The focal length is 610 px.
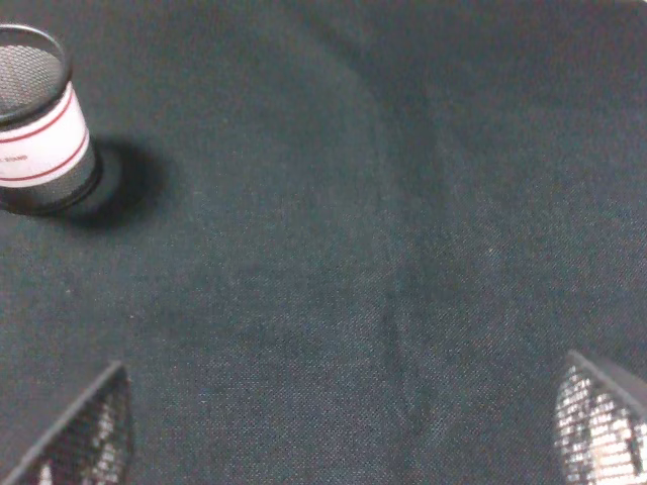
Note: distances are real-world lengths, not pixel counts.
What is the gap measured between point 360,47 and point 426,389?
12.51 inches

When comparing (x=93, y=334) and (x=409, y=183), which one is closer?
(x=93, y=334)

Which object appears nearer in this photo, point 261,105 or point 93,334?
point 93,334

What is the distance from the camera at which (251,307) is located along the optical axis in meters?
0.412

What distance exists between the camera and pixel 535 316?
1.392 ft

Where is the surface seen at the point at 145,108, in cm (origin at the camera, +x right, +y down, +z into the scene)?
(-14.5, -10.9, 49.9)

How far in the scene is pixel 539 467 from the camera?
1.213ft

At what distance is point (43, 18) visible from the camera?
0.546 m

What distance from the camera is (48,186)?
1.393 ft

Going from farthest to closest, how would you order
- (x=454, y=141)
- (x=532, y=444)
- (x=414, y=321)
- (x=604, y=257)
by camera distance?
(x=454, y=141), (x=604, y=257), (x=414, y=321), (x=532, y=444)

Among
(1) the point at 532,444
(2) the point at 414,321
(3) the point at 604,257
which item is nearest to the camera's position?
(1) the point at 532,444

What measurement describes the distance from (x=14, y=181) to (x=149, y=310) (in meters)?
0.125

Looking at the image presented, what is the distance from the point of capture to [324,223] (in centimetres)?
45.3

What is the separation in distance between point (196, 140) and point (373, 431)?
26.0 centimetres

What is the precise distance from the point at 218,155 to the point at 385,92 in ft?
0.512

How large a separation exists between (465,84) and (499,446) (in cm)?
31.1

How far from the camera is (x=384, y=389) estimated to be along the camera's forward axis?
388 millimetres

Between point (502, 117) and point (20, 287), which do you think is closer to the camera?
point (20, 287)

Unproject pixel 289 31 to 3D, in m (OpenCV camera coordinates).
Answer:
(-0.033, -0.192, 0.562)

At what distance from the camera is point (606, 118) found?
0.531 meters

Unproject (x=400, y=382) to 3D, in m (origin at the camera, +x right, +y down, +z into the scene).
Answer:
(0.048, 0.088, 0.392)

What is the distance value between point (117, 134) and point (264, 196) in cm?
12.8

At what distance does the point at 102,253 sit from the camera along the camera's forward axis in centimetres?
42.6
